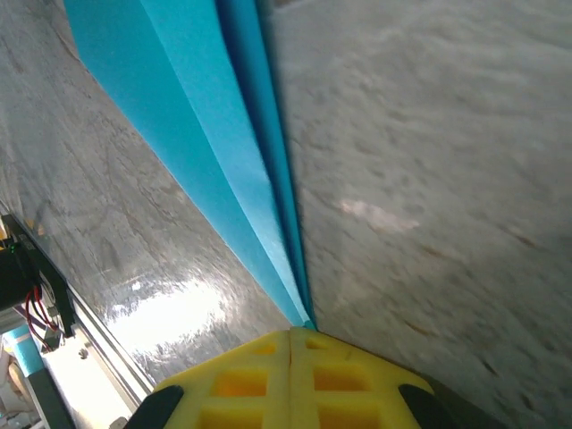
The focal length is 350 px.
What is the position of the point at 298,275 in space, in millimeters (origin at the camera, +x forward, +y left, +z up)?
(84, -3, -15)

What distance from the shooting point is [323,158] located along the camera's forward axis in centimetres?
7.1

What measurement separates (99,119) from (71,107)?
3.4 cm

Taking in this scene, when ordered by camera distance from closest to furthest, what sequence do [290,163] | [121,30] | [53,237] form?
[290,163], [121,30], [53,237]

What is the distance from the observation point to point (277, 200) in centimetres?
8.1

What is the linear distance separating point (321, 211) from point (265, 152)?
0.02 metres

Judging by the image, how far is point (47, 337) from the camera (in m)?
0.37

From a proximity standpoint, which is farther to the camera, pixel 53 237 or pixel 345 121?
pixel 53 237

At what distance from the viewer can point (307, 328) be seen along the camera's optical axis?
0.09 meters

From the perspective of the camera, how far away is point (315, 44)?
0.210 ft

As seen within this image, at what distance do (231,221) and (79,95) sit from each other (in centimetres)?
11.1

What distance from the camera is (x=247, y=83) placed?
7.6 centimetres

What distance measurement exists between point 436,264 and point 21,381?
2.989ft

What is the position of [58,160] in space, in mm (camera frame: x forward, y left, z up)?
(209, 138, 33)

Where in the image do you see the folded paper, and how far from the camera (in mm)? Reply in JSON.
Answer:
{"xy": [206, 135], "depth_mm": 92}

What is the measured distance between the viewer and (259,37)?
71 mm

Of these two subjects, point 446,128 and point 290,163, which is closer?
point 446,128

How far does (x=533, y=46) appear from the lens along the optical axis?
0.141 ft
